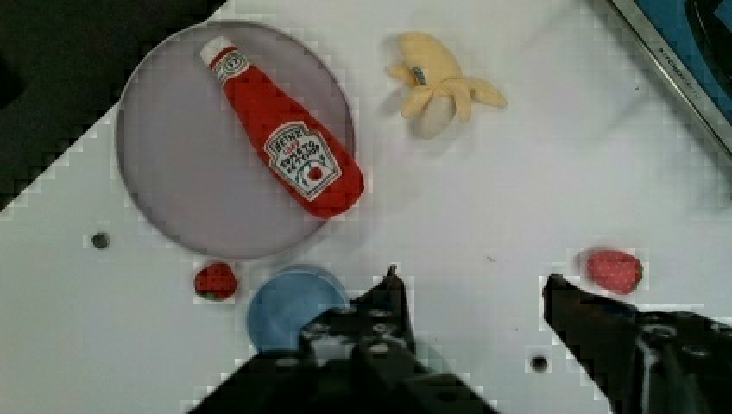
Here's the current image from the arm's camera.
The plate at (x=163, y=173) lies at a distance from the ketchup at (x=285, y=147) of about 0.14 metres.
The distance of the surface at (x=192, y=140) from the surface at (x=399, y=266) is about 0.26 metres.
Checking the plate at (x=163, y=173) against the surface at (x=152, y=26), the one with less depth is the plate at (x=163, y=173).
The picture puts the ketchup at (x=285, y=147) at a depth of 0.51 metres.
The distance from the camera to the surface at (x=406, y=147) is 0.58 metres.
